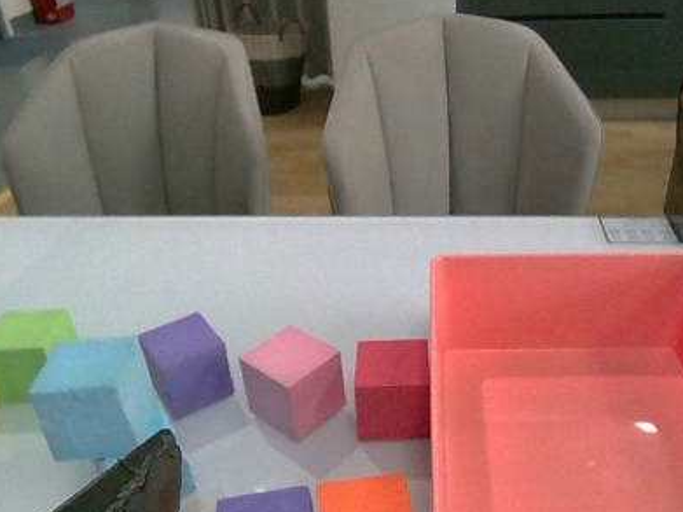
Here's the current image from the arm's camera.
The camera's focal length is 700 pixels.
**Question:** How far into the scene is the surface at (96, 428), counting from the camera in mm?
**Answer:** 494 mm

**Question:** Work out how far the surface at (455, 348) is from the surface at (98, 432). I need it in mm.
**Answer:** 323 mm

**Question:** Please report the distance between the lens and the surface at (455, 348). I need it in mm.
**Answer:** 657 mm

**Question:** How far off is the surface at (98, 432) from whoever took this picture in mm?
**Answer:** 497 mm

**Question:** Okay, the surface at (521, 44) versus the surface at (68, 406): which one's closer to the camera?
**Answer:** the surface at (68, 406)

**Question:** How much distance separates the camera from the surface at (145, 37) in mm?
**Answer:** 1203 mm

